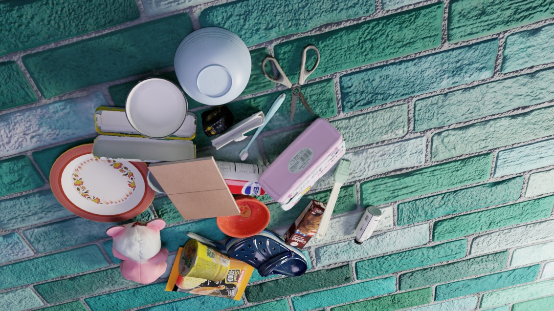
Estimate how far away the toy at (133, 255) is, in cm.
111.6
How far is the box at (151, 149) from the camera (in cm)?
91.1
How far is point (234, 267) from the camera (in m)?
1.220
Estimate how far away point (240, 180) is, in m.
0.973
